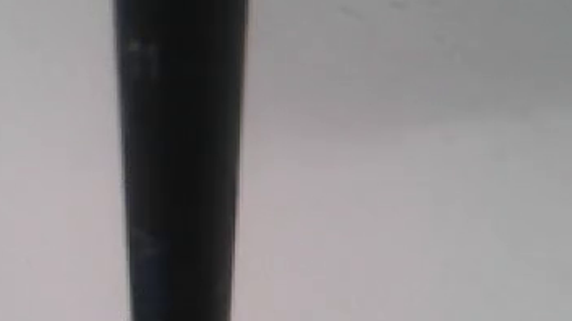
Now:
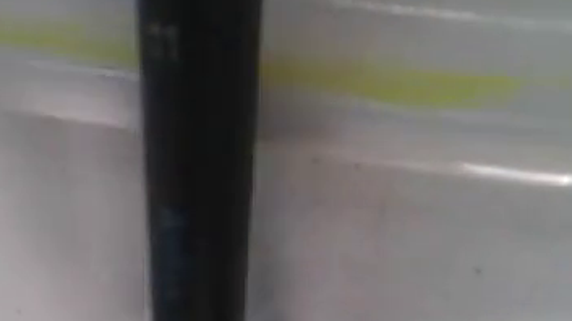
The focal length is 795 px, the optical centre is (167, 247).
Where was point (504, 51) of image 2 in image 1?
out of view
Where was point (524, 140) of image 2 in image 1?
out of view
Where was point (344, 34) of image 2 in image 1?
out of view
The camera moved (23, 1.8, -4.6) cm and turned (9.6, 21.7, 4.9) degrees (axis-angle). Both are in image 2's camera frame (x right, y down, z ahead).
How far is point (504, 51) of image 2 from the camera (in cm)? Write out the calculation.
Match in image 1: out of view, so can't triangulate
Depth by eye ≈ 8.4 cm
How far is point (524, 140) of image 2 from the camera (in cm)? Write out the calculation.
Match in image 1: out of view, so can't triangulate
Depth by eye ≈ 9.0 cm
